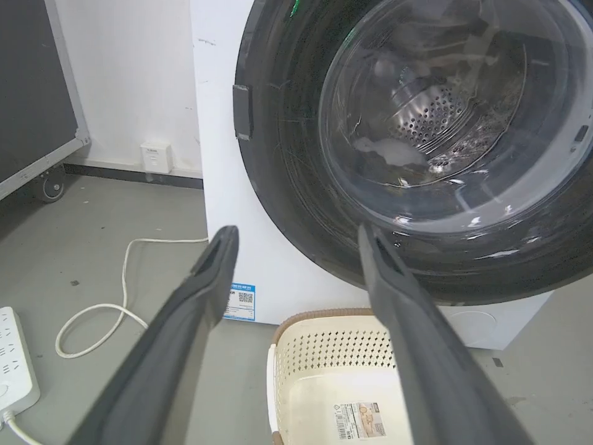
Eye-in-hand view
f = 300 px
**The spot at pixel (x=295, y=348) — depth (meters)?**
0.538

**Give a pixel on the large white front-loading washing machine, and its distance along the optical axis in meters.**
(x=218, y=155), 0.420 m

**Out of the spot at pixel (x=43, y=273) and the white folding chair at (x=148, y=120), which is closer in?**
no white folding chair in view

